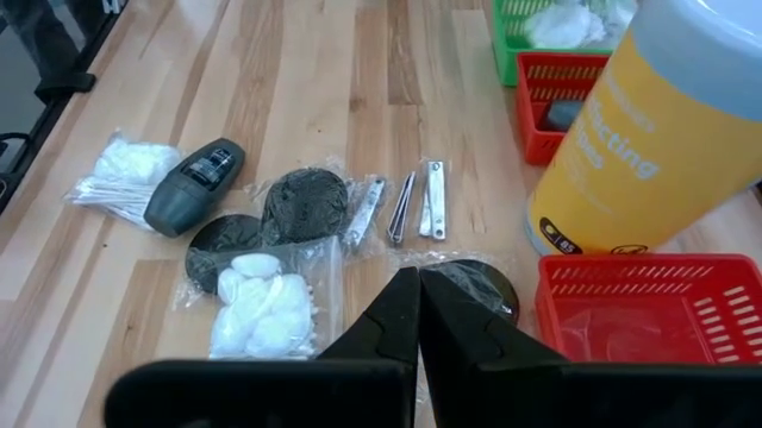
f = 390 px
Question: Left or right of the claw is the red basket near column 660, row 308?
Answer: Right.

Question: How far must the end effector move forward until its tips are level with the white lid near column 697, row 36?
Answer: 8.4 cm.

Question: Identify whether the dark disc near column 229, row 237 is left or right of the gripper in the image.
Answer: Left.

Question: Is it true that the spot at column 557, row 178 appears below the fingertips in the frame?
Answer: No.

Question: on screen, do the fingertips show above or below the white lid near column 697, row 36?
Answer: Below.

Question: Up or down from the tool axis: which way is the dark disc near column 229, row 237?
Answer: Down.

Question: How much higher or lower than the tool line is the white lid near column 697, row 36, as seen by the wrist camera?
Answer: Up 7.0 cm.

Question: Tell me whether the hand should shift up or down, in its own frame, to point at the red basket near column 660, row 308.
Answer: Down.

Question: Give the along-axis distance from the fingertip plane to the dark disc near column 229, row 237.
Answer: 21.3 cm.

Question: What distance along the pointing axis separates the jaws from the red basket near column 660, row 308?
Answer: 16.7 cm.

